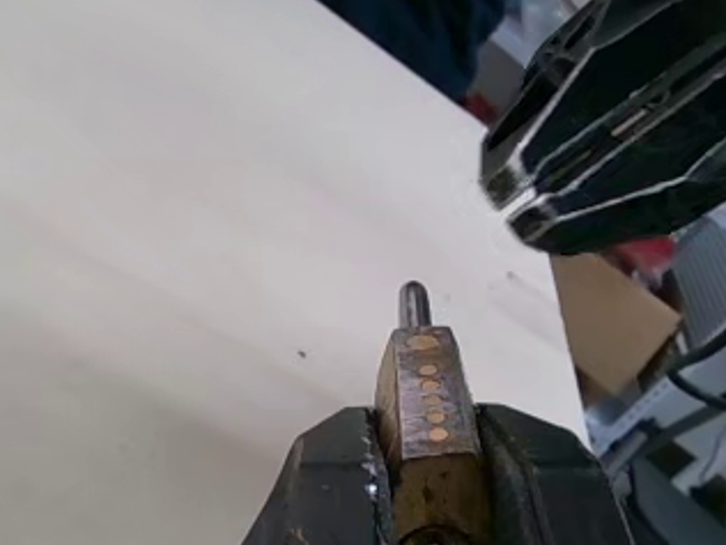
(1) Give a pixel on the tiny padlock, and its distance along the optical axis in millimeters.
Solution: 430,444, 89 mm
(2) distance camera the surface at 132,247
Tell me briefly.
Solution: About 296 mm from the camera.
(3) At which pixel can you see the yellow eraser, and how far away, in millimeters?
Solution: No yellow eraser in view, so I can't say.
